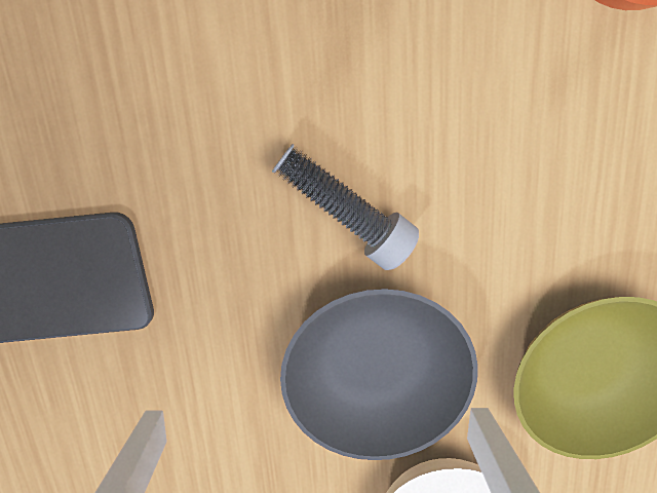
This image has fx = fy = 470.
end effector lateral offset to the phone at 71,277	Left: 149 mm.
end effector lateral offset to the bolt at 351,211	Right: 19 mm.
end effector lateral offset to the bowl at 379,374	Right: 40 mm.
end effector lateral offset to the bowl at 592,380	Right: 185 mm.
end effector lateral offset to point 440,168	Right: 73 mm.
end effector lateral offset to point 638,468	Right: 235 mm.
